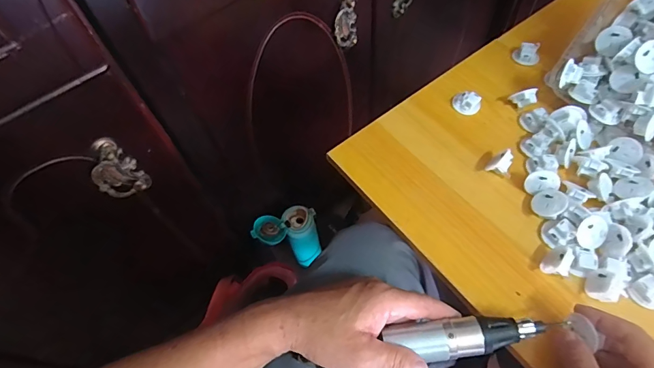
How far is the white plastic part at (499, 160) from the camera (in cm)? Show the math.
Edges: (509, 148), (487, 171)
True size ≈ 3.5 cm
Apparent size = √((509 − 487)² + (171 − 148)²) = 32 px
Focal length ≈ 400 px
Depth = focal length × true size / apparent size = 400 × 3.5 / 32 = 43.8 cm
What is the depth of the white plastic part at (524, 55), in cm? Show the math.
Edges: (511, 56), (539, 56)
True size ≈ 3.6 cm
Apparent size = 539 − 511 = 28 px
Depth = focal length × true size / apparent size = 400 × 3.6 / 28 = 51.4 cm
